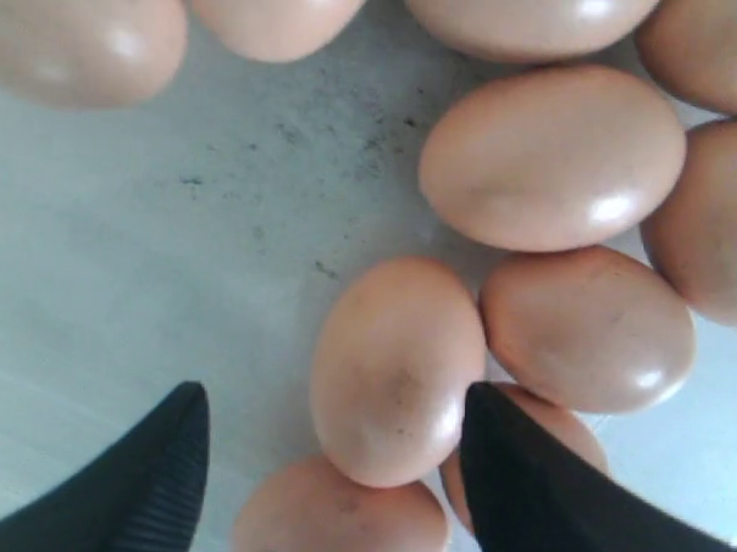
Question: For the fingers to point straight at the brown egg located at (399, 357), how much horizontal and vertical travel is needed?
Answer: Right: 1.3 centimeters, then up: 0.4 centimeters

Question: Break down the path from the hand to the front-row egg located at (690, 235) into its three gripper-frame parts.
a. left: 8.5 centimeters, then down: 2.7 centimeters, then forward: 3.9 centimeters
b. right: 8.5 centimeters, then down: 2.7 centimeters, then forward: 3.9 centimeters
c. right: 8.5 centimeters, then up: 2.7 centimeters, then forward: 3.9 centimeters
d. left: 8.5 centimeters, then up: 2.7 centimeters, then forward: 3.9 centimeters
Answer: c

Question: Along the line the hand is pointing, how far ahead of the fingertips does the brown egg located at (399, 357) lie?
Answer: 1.9 centimeters

